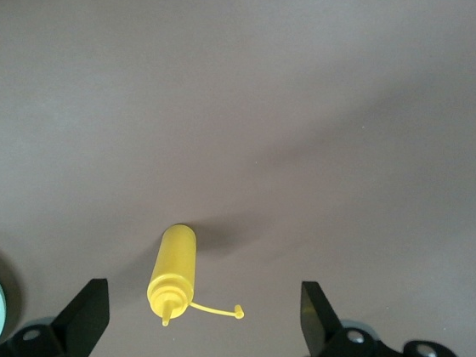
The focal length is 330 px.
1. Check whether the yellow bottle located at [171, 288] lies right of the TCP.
No.
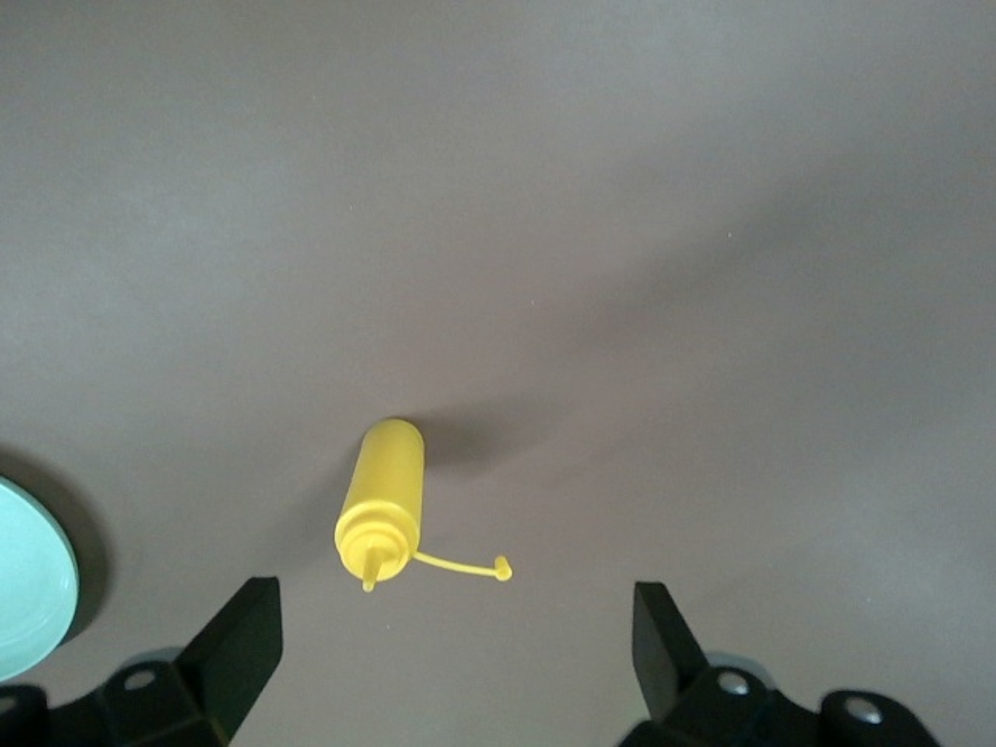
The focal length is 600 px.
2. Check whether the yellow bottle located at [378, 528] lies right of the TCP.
No.
